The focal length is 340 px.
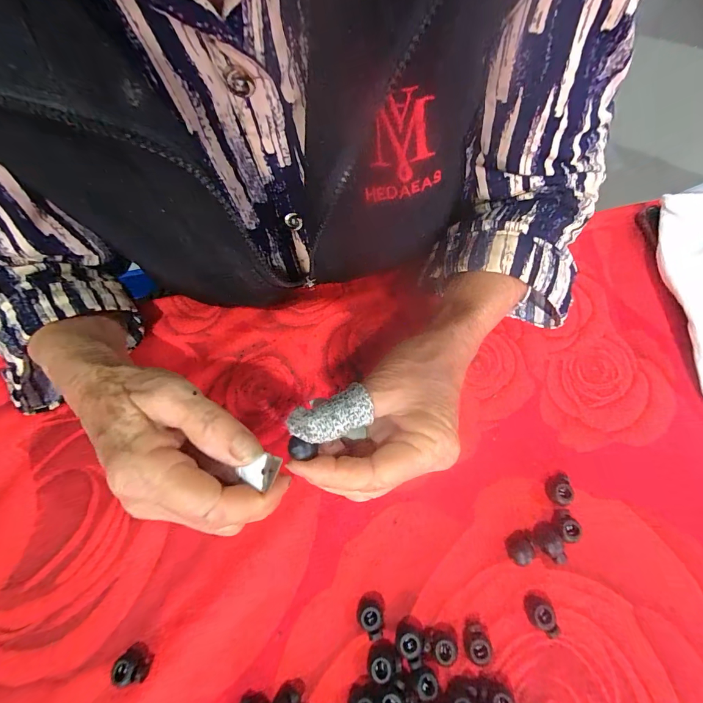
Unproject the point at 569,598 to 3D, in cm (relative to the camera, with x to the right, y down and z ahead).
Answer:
(13.4, 15.2, 21.1)

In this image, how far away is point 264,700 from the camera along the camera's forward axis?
7.60 inches

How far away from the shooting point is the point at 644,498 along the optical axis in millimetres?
229

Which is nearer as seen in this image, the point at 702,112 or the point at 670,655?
the point at 670,655

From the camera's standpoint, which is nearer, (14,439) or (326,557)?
(326,557)

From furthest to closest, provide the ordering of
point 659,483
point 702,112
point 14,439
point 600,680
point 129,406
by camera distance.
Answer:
point 702,112 > point 14,439 > point 659,483 > point 600,680 > point 129,406

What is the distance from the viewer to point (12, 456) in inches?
10.03

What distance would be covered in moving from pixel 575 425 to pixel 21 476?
400 mm

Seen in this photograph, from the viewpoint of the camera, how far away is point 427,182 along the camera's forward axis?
212 millimetres

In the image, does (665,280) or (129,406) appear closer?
(129,406)

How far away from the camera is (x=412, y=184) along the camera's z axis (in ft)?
0.69

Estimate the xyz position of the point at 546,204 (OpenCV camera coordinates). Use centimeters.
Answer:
(14.5, -11.0, 25.6)

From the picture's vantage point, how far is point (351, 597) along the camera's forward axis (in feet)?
0.71

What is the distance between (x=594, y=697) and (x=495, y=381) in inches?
7.34

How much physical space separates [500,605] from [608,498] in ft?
0.33

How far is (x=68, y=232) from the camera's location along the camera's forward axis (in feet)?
0.80

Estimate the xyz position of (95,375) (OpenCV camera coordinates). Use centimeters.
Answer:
(-14.0, 1.3, 18.8)

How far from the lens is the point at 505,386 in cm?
26.4

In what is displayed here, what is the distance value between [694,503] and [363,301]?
267 mm

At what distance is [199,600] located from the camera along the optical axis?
214mm

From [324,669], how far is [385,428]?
0.473 feet

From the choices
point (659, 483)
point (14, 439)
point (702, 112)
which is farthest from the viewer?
point (702, 112)

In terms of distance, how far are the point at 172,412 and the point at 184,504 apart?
4.2cm
